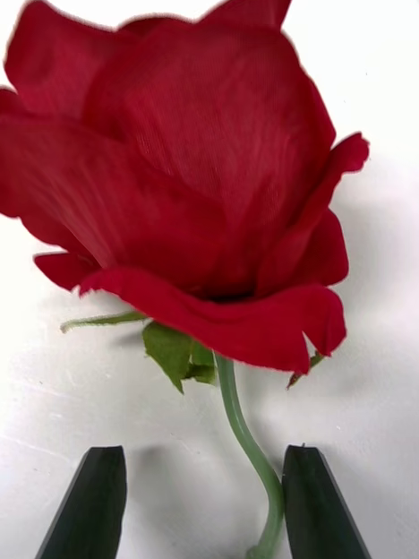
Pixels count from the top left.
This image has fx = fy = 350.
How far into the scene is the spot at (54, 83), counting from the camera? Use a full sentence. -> The spot at (54, 83) appears at a camera distance of 7.9 centimeters.
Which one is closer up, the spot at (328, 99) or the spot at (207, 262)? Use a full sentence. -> In the depth comparison of the spot at (328, 99) and the spot at (207, 262), the closer one is the spot at (207, 262).
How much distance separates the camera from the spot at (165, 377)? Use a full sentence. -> In camera coordinates, the spot at (165, 377) has a depth of 11.8 centimeters.
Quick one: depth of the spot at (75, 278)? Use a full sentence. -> Seen from the camera, the spot at (75, 278) lies at a depth of 10.1 centimeters.
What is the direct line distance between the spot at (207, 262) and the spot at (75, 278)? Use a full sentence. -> The distance separating the spot at (207, 262) and the spot at (75, 278) is roughly 4.3 centimeters.
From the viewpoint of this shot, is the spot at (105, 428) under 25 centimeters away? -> Yep.
